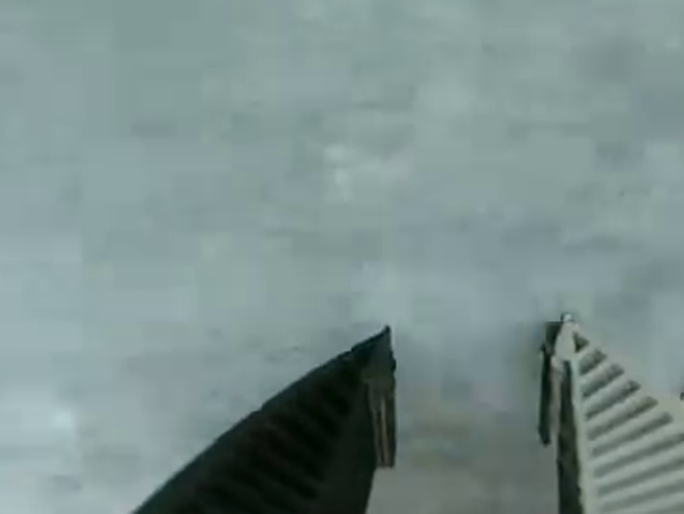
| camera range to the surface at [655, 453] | 9 centimetres |
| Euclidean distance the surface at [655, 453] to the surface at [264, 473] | 5 centimetres |
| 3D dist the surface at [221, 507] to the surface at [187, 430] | 3 centimetres |
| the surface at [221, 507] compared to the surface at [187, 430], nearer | The surface at [221, 507] |
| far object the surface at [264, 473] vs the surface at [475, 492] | The surface at [475, 492] |
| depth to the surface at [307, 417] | 11 centimetres |
